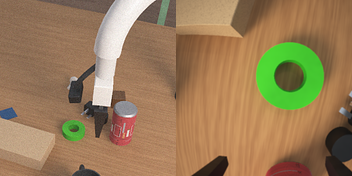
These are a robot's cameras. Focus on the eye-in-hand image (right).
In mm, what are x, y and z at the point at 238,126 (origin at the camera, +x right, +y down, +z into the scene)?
(-32, 46, 160)

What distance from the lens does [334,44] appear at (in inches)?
5.42

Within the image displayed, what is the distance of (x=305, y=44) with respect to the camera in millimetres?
143

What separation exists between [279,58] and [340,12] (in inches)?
4.03

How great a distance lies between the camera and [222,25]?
0.369ft

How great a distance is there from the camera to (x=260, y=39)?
149 mm

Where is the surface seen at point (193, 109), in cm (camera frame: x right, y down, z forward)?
(-9.8, 2.6, 16.8)

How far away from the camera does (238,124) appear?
16.0cm

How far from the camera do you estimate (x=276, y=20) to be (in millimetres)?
145

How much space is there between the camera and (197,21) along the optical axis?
11.5 cm

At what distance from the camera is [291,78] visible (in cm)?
14.8

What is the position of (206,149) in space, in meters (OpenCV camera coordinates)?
(-0.086, 0.084, 0.170)

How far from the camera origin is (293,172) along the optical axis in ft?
0.416
